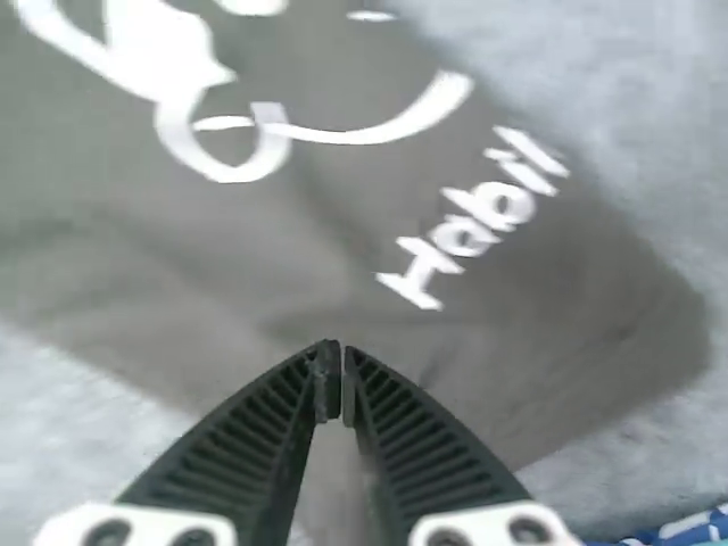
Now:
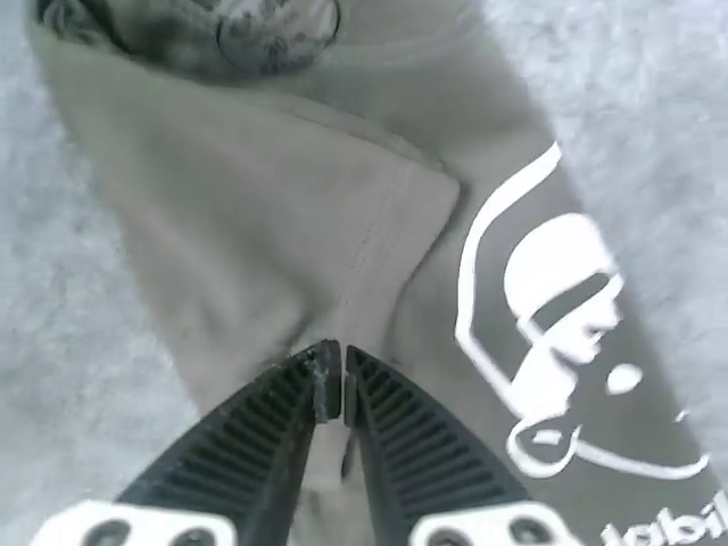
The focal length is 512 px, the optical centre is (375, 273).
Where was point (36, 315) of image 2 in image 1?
out of view
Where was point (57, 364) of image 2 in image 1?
out of view
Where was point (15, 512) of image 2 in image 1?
out of view
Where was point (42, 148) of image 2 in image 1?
out of view
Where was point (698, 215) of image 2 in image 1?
out of view
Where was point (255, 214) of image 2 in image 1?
out of view
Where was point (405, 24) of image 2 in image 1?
out of view
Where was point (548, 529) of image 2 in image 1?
on the gripper
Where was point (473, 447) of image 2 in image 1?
on the gripper
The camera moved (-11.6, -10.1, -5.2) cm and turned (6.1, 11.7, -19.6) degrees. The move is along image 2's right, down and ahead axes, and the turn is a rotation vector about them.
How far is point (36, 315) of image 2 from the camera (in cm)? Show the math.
Match in image 1: out of view, so can't triangulate
Depth ~ 16.7 cm
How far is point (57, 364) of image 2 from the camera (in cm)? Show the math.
Match in image 1: out of view, so can't triangulate
Depth ~ 17.3 cm
